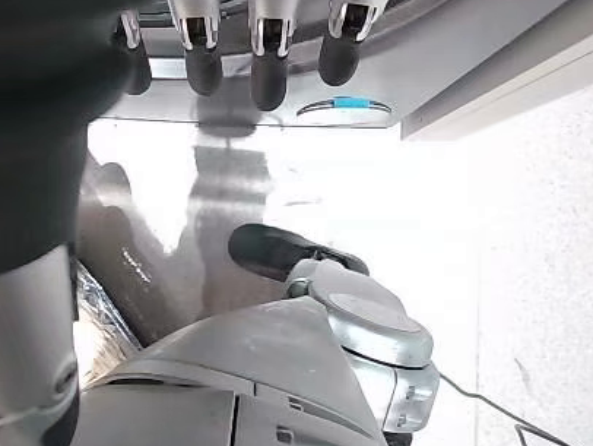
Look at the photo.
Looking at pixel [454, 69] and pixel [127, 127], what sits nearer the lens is pixel [454, 69].
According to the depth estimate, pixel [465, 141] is 635 mm from the camera.
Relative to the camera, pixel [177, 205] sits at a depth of 601 mm.
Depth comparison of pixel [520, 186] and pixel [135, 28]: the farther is pixel [520, 186].
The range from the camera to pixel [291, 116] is 551 mm.
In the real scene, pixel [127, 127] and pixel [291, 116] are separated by 224 mm, point to point.
